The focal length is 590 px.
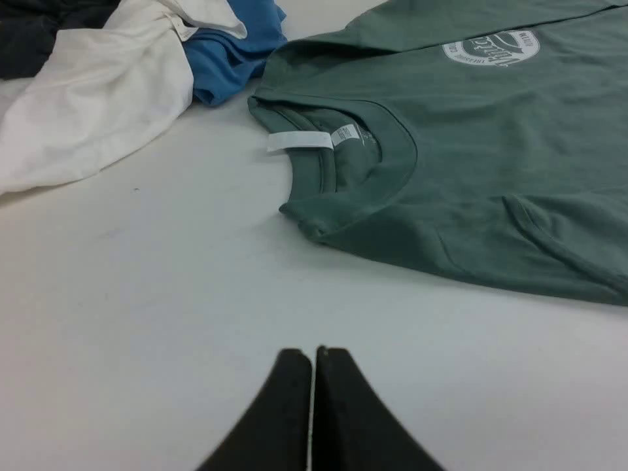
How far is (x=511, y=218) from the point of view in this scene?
350mm

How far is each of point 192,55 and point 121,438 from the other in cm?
30.6

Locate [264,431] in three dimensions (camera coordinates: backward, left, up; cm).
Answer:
(-8.3, 0.7, -2.8)

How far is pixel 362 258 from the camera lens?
0.34 m

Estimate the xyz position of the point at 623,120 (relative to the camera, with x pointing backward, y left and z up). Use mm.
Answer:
(-421, -215, 80)

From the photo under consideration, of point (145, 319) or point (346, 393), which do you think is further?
point (145, 319)

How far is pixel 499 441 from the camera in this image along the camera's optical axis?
9.83 inches

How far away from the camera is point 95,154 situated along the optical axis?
0.43m

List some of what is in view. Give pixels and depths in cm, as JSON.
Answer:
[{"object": "collar", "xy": [350, 196], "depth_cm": 38.0}]

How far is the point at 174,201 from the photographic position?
1.284ft

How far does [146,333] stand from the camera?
308 mm

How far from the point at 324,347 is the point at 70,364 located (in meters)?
0.13

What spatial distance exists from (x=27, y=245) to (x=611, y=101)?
0.42 metres

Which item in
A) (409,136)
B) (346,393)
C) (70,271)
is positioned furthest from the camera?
(409,136)

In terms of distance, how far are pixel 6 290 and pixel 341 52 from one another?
1.141 feet

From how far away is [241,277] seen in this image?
0.33 m

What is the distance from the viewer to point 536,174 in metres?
0.38

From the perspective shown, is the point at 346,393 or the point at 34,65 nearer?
the point at 346,393
